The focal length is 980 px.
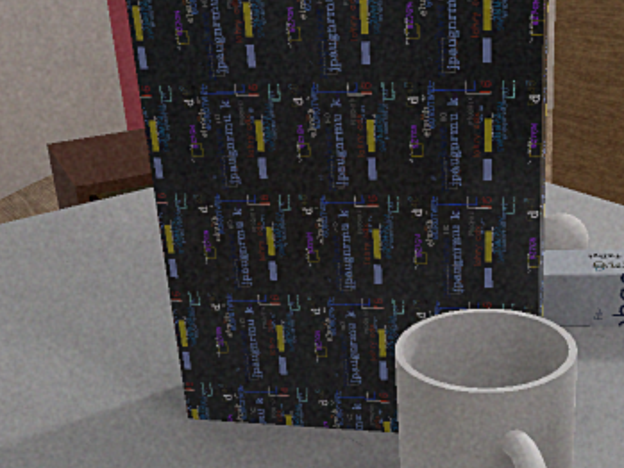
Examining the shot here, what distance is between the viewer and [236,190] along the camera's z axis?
498 millimetres

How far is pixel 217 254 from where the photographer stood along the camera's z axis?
515 millimetres

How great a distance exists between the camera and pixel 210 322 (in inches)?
20.90

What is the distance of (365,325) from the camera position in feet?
1.67

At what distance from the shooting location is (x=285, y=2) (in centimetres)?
45.7

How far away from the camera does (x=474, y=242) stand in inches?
18.71

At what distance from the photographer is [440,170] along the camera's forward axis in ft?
1.53

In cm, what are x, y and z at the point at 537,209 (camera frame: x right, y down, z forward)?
(10.7, -1.1, 46.1)

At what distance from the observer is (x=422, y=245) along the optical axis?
0.48 metres

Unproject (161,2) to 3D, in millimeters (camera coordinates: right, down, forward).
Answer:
(-71, -109, 473)

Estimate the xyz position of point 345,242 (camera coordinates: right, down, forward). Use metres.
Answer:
(0.017, 0.004, 0.493)

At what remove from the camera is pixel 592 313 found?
2.043 feet
